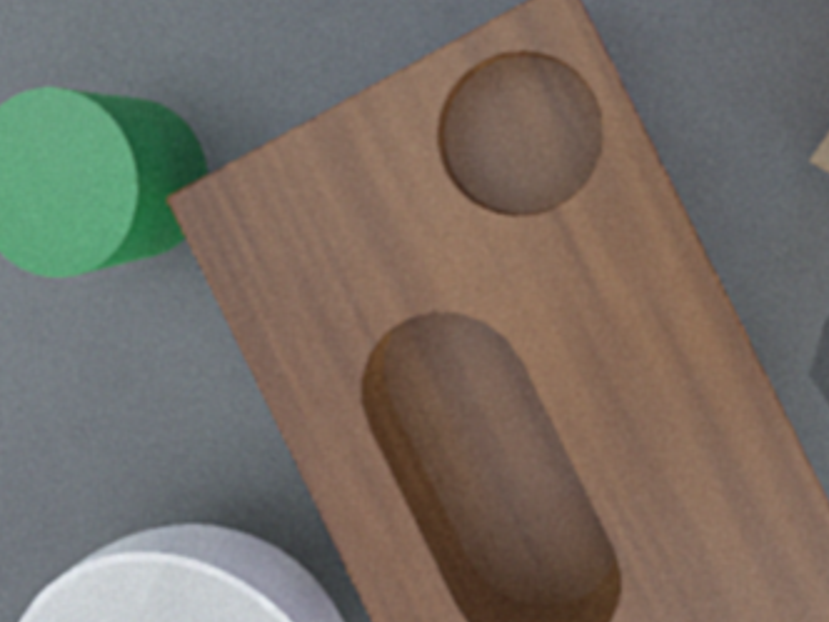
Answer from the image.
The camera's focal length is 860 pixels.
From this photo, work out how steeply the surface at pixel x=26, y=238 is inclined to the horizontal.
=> About 0 degrees.
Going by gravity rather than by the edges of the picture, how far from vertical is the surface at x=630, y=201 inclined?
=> About 90 degrees.
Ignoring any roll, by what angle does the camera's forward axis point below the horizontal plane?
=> About 75 degrees.
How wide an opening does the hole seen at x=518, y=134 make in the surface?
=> About 3.0 cm.
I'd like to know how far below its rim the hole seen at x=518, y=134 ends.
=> About 0.9 cm.
